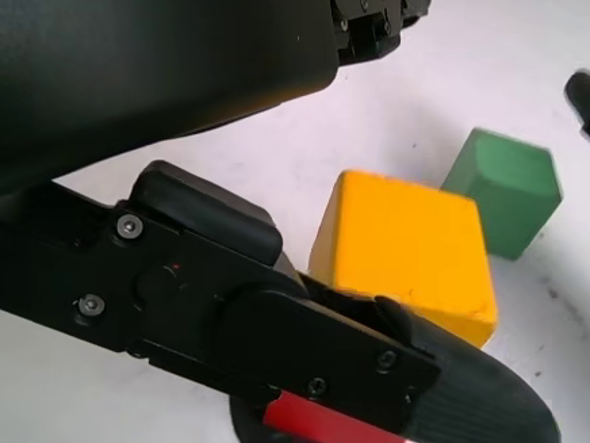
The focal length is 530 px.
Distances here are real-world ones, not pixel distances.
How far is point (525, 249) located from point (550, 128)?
0.517ft

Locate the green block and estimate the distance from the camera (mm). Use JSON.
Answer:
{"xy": [508, 187], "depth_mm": 271}

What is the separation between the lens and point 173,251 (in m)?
0.083

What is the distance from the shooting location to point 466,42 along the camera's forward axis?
1.615 feet

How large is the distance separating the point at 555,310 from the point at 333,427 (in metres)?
0.160

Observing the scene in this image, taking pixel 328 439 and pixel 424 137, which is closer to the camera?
pixel 328 439

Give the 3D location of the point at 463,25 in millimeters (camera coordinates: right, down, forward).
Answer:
(167, -194, 517)

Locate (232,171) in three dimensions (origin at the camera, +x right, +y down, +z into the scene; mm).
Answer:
(-35, -28, 294)

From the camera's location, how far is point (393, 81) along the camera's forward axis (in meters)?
0.406

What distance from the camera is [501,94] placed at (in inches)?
17.36

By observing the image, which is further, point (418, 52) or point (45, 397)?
point (418, 52)

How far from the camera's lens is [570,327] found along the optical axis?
0.925 feet

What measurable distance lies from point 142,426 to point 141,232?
139mm

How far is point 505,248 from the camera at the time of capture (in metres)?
0.300

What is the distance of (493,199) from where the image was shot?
27.7 centimetres

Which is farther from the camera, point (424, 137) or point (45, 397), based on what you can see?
point (424, 137)

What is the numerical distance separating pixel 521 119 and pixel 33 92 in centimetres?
43.0

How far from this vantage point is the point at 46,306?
80 millimetres
